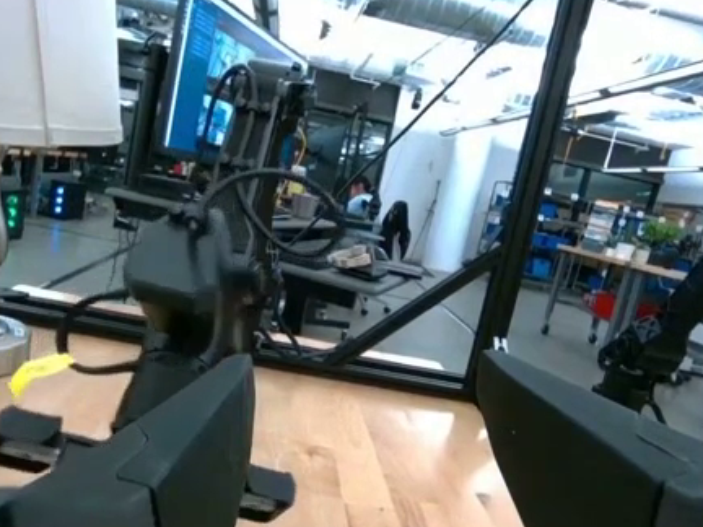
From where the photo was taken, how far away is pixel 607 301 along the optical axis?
15.210 ft

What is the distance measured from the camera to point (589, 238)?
4453 mm

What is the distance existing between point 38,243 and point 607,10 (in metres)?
4.808

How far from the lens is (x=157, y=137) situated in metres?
1.292

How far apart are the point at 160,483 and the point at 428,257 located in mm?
4983

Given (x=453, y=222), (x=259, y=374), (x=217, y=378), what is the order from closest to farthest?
(x=217, y=378) < (x=259, y=374) < (x=453, y=222)

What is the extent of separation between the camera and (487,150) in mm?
4843

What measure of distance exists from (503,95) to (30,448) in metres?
5.028

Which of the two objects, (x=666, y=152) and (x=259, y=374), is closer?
(x=259, y=374)

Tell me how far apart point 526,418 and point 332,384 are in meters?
0.655

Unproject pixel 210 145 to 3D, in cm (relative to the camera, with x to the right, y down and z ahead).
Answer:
(-37.8, -31.5, 139.5)

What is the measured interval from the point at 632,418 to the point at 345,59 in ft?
17.193

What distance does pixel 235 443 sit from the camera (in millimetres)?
85

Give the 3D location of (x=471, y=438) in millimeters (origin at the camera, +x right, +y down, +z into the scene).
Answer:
(145, 214, 650)

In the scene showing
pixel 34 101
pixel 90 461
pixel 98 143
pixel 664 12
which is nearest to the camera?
pixel 90 461

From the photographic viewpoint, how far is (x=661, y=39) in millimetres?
3886

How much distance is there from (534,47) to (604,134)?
3.923 ft

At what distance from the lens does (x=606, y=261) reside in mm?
4085

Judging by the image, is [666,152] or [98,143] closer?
[98,143]

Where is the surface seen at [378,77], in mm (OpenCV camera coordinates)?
(240, -1727, 4958)

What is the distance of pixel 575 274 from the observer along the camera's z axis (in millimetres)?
5067

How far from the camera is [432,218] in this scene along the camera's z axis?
497.5 cm

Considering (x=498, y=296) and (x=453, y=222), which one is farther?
(x=453, y=222)
